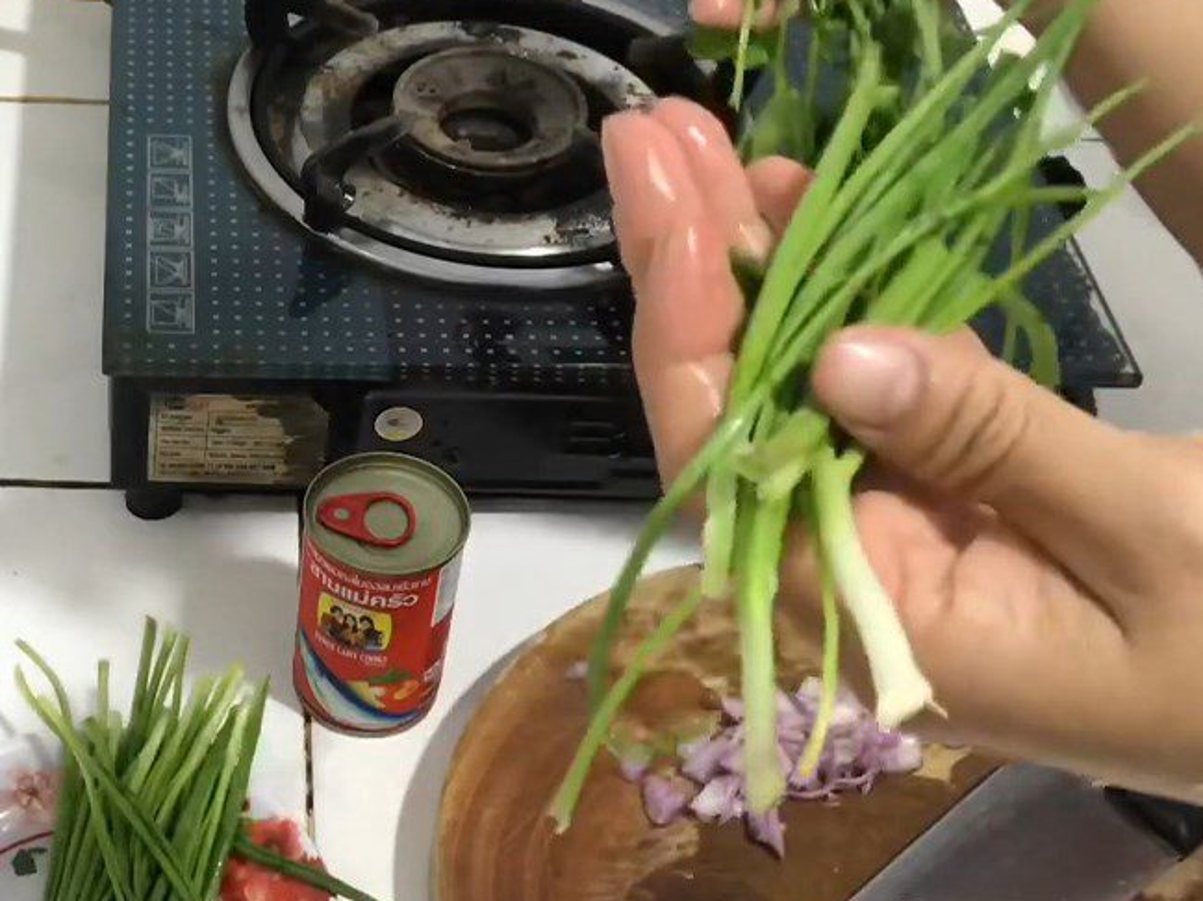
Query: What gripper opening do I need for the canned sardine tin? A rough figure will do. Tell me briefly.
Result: Width-wise, the canned sardine tin comes in at 5 cm.
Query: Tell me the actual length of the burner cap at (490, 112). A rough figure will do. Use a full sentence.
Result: In the real world, the longest dimension of the burner cap at (490, 112) is about 8 cm.
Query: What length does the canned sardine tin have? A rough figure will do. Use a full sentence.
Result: Measured along its longest side, the canned sardine tin is about 10 cm.
